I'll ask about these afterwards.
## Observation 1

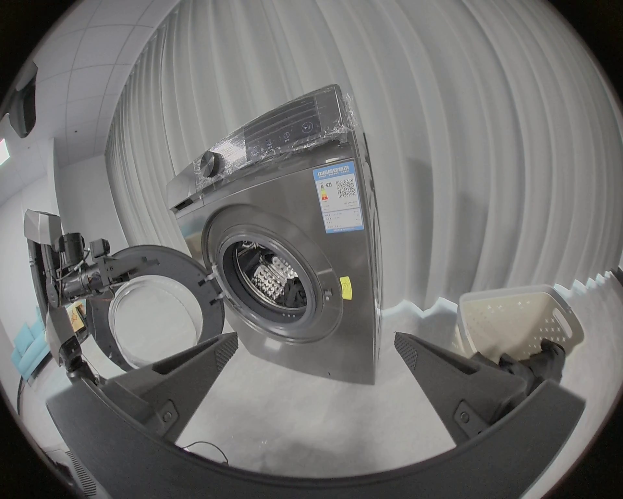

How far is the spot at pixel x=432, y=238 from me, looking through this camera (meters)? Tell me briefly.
About 0.588 m from the camera.

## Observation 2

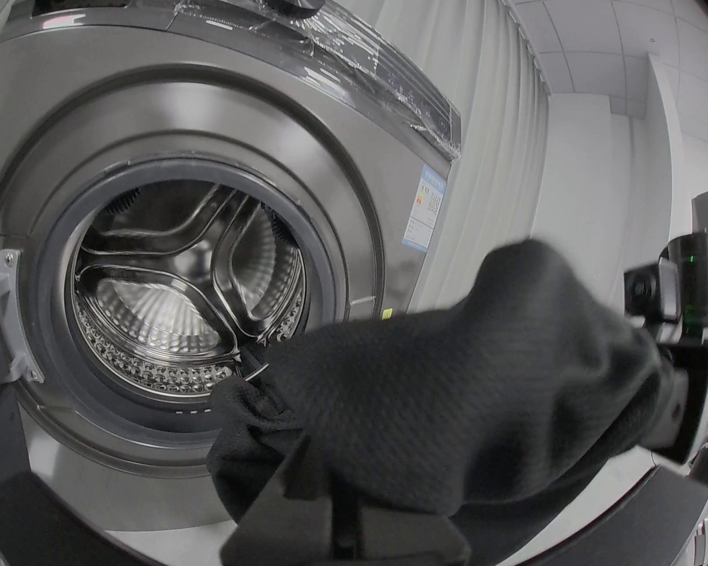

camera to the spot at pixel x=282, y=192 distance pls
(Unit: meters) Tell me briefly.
0.198 m or so.

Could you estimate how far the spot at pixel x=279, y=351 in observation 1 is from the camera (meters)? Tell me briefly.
That's 0.590 m.

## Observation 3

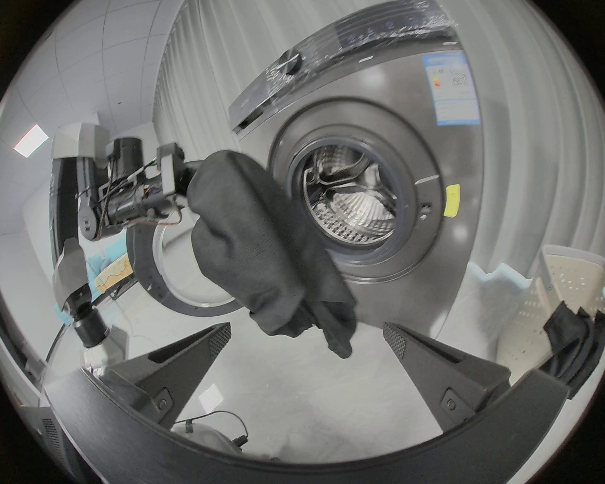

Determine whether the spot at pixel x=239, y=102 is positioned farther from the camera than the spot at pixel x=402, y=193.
yes

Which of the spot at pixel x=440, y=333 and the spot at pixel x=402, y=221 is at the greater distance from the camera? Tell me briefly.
The spot at pixel x=440, y=333 is the more distant one.

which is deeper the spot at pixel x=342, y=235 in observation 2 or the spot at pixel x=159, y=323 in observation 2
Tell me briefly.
Farther: the spot at pixel x=159, y=323 in observation 2

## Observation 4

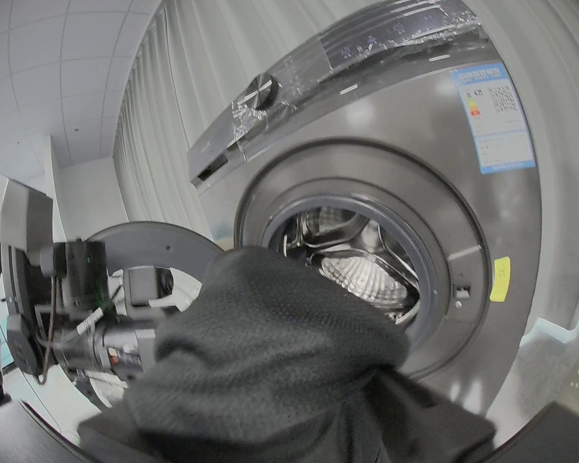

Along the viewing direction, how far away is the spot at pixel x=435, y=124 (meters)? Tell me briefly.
That's 0.162 m.

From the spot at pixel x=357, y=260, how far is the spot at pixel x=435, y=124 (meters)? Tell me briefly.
That's roughly 0.484 m.

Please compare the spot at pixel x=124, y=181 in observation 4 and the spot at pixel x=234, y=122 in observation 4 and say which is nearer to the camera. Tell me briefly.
The spot at pixel x=234, y=122 in observation 4 is the nearer one.

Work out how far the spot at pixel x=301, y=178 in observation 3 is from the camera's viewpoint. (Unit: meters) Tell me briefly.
The camera is 0.459 m from the spot at pixel x=301, y=178 in observation 3.

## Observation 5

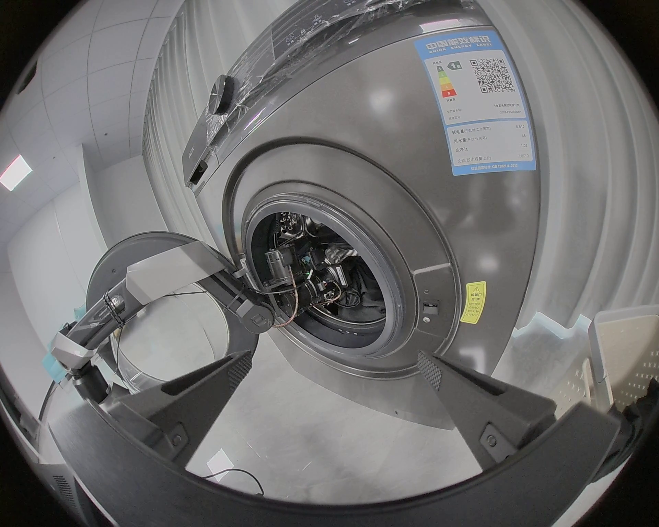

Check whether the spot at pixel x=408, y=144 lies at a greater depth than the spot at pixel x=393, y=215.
no

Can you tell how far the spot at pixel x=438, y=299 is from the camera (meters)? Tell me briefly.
It's 0.176 m away.

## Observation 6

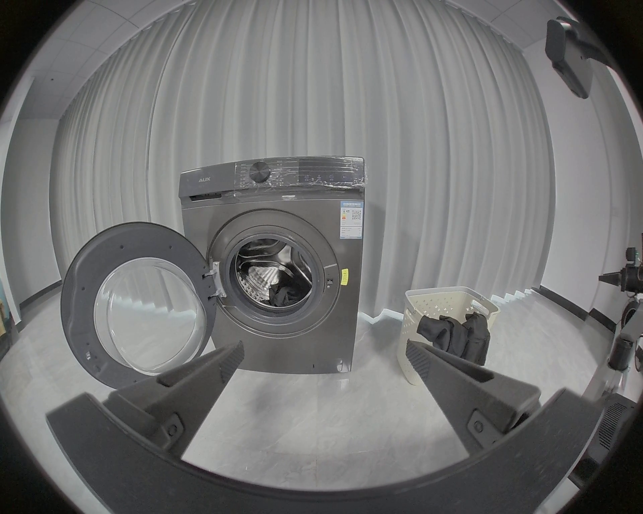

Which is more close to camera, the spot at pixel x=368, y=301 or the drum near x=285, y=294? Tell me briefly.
Closer: the drum near x=285, y=294

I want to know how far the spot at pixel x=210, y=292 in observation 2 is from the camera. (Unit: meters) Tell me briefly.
Roughly 0.444 m.

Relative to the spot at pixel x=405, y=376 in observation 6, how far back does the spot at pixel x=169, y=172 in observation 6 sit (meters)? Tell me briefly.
Just about 0.136 m.

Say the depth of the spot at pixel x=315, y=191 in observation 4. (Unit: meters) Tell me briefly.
Somewhere near 0.284 m.

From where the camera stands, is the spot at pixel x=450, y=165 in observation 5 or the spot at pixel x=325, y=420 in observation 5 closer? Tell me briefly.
The spot at pixel x=450, y=165 in observation 5 is in front.

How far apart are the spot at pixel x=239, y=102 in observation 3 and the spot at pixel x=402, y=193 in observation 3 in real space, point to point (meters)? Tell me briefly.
About 0.493 m.

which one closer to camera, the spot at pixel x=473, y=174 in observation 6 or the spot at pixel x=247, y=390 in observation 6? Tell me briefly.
The spot at pixel x=247, y=390 in observation 6, I think.

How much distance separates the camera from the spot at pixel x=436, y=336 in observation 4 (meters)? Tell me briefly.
0.218 m, roughly.

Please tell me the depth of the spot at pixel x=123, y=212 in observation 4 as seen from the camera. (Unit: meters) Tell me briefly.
3.175 m or so.

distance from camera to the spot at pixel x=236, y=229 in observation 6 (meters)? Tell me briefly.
It's about 0.511 m away.

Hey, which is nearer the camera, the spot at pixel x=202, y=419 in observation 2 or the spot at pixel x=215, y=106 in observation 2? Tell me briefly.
The spot at pixel x=215, y=106 in observation 2.

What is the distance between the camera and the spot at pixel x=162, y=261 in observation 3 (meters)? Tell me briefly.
It's about 0.364 m away.

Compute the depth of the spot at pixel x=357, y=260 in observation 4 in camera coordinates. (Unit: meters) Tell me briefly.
Its depth is about 0.595 m.

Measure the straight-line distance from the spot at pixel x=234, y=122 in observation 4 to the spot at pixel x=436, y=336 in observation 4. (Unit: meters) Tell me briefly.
It comes to 0.477 m.

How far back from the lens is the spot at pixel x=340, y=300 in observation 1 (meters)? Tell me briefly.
0.366 m or so.

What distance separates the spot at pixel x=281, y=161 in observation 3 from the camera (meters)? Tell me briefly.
Estimated at 0.417 m.

